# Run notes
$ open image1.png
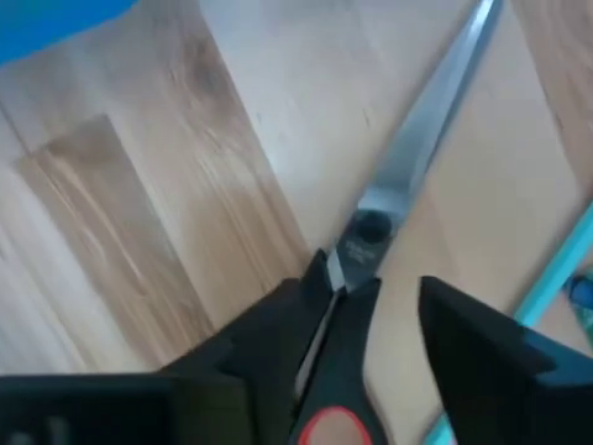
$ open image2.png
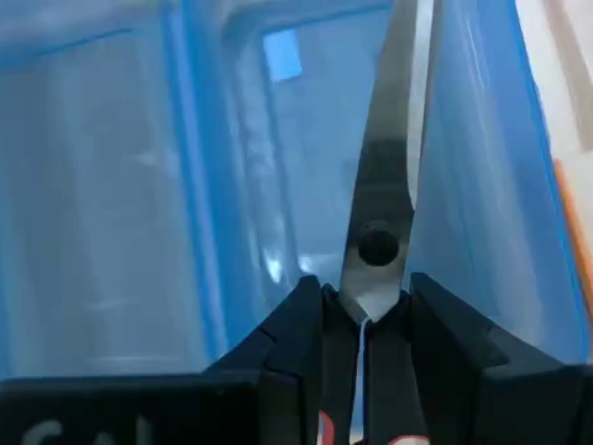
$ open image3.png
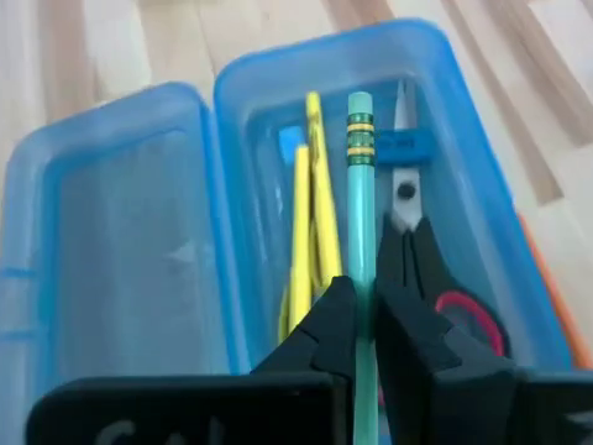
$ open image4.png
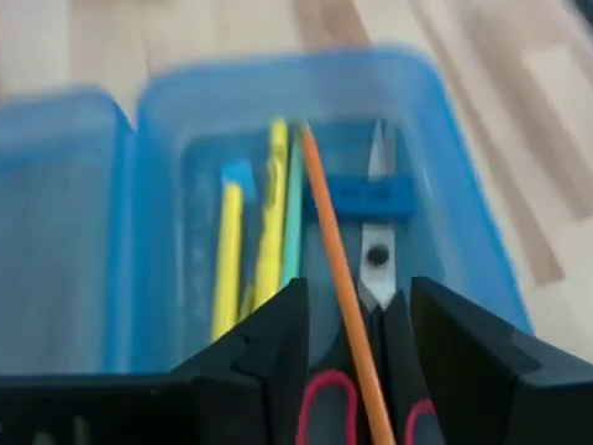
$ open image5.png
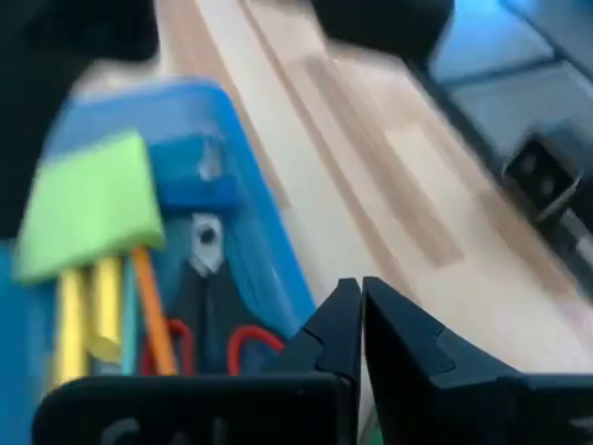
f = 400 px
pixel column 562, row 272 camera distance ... 23.8 cm
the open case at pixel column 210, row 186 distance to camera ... 24.9 cm
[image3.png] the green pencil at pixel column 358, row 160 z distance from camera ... 10.6 cm
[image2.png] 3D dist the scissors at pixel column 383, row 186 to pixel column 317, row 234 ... 11.4 cm
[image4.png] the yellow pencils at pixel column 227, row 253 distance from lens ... 18.0 cm
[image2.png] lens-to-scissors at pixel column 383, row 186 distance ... 8.6 cm
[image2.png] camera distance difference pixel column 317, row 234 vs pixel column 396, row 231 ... 11.4 cm
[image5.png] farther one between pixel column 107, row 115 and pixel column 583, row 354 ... pixel column 107, row 115
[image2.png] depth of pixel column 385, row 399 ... 8.5 cm
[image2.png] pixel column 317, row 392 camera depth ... 8.0 cm
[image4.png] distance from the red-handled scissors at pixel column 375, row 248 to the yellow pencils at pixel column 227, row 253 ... 6.7 cm
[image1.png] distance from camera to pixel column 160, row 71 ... 13.5 cm
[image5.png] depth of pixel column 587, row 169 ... 21.9 cm
